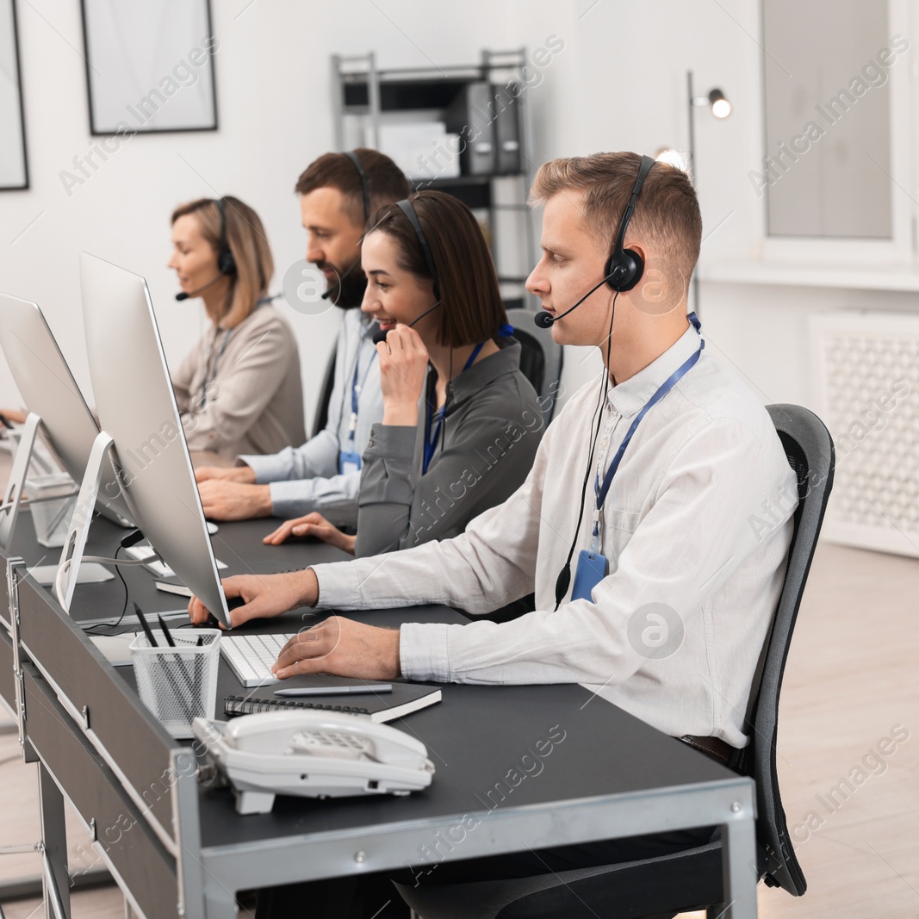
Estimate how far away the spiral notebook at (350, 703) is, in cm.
138.4
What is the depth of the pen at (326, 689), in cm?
142.9
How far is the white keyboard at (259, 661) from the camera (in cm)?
155.6
